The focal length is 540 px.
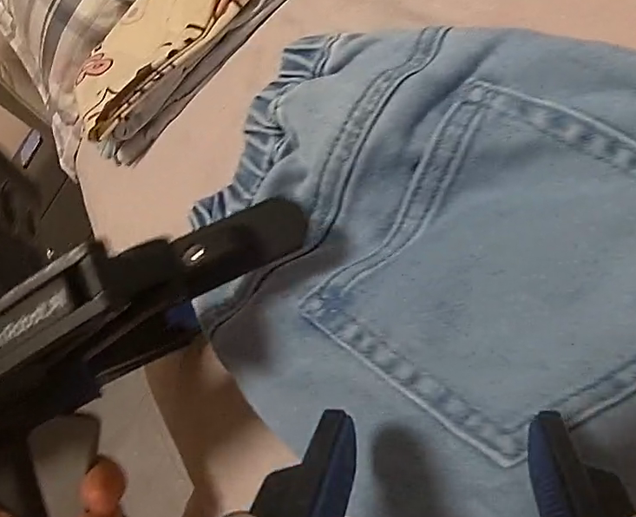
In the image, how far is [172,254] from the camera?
0.119m

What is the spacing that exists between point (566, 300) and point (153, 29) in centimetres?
37.7

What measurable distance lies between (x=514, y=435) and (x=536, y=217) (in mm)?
57

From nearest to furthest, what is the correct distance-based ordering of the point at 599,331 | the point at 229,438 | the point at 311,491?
the point at 311,491 → the point at 599,331 → the point at 229,438

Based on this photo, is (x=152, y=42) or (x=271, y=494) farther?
(x=152, y=42)

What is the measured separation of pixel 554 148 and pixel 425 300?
2.15 inches

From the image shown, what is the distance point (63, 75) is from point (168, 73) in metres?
0.286

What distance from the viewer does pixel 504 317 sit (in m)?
0.128

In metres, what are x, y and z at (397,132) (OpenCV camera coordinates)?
(0.022, -0.036, 0.149)

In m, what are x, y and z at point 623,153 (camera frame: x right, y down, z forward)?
(0.079, -0.029, 0.122)

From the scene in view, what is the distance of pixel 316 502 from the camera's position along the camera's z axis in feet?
0.285

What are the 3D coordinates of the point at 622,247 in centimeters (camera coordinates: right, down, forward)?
(7.5, -0.4, 11.7)

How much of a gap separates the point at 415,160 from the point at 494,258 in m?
0.036

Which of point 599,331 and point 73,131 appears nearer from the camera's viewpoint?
point 599,331

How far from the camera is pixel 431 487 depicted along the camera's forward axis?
0.397 feet

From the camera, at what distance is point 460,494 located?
0.116 m

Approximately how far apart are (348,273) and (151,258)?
0.193 feet

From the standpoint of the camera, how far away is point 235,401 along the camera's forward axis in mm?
204

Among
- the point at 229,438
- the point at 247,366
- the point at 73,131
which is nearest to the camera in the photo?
the point at 247,366

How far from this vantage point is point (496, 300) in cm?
13.0

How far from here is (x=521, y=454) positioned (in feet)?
0.368

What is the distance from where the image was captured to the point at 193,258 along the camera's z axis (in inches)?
4.87

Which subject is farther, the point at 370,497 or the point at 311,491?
the point at 370,497
